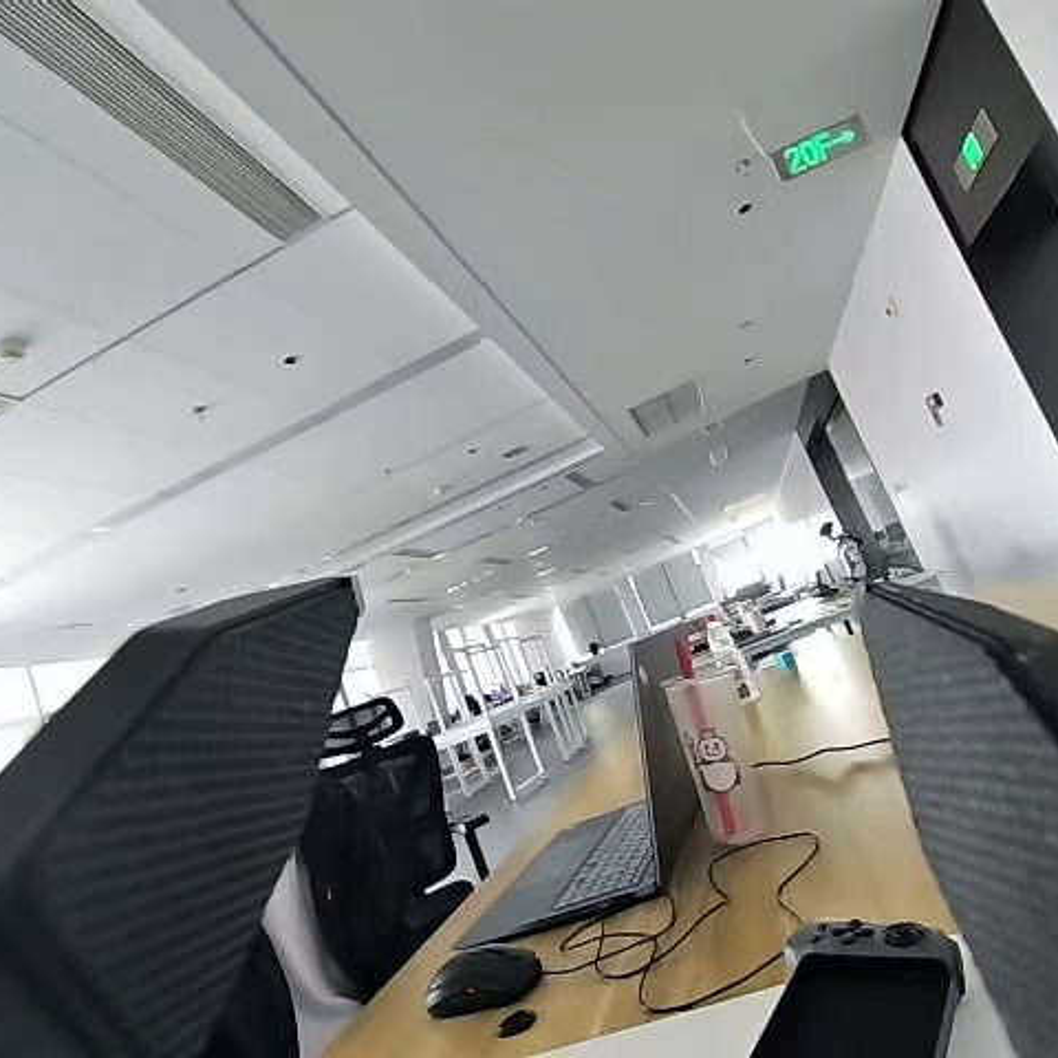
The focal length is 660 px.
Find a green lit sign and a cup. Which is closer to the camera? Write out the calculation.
Green lit sign: at (823, 148), depth ~ 231.6 cm
Cup: at (704, 772), depth ~ 69.0 cm
Compare the depths: 69.0 < 231.6
Closer: cup
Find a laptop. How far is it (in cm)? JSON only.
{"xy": [624, 847], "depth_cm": 78.0}
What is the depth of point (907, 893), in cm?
47.0
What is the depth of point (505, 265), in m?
2.533
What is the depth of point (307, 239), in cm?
216.5
